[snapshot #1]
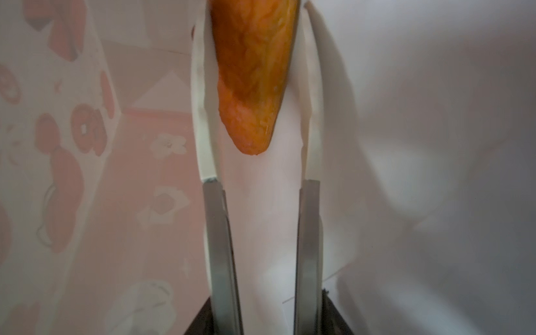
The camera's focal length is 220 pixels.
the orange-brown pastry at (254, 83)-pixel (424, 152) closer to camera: pixel (424, 152)
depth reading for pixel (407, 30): 0.077 m
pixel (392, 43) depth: 0.081 m
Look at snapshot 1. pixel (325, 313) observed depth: 0.076 m
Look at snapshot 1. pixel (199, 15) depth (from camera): 0.113 m
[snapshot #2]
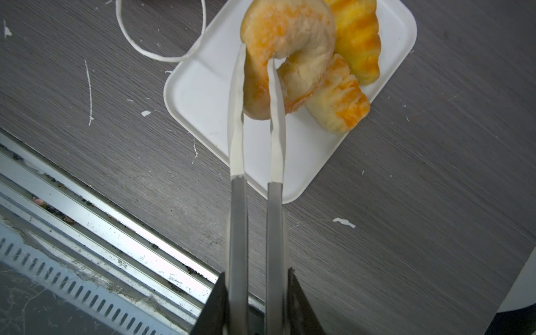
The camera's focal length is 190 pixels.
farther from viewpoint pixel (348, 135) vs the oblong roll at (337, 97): pixel (348, 135)
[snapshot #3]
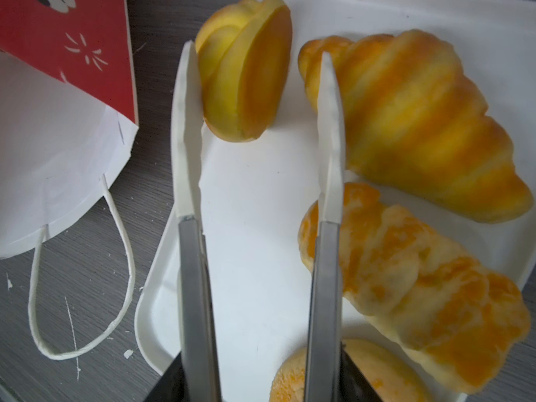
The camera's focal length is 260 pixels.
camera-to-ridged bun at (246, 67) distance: 0.135 m
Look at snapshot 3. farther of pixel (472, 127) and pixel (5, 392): pixel (5, 392)
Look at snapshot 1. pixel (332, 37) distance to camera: 0.108 m
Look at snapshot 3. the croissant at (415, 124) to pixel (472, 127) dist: 0.026 m
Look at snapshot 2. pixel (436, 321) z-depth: 0.305 m
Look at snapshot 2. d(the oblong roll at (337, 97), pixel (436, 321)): 0.349 m
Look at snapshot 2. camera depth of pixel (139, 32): 0.246 m
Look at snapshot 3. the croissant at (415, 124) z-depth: 0.129 m
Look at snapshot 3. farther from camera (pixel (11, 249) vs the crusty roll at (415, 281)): pixel (11, 249)
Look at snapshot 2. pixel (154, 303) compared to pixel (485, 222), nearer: pixel (154, 303)
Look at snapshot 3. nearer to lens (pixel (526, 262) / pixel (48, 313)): pixel (526, 262)
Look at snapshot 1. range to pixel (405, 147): 0.087 m
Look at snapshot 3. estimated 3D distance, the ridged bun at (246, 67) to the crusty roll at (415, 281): 0.129 m
